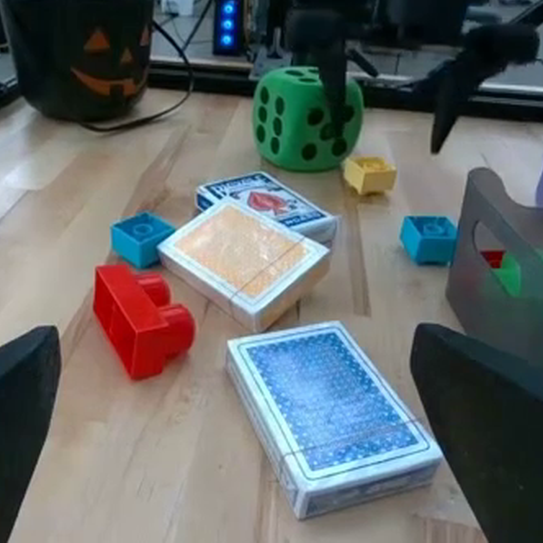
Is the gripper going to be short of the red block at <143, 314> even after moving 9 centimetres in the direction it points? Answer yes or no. yes
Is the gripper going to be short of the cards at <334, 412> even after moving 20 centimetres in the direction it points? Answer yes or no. no
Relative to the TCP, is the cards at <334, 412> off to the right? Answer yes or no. yes
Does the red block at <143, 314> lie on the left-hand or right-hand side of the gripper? left
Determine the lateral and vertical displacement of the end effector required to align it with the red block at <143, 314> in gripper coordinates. left by 3.7 centimetres; down by 7.0 centimetres
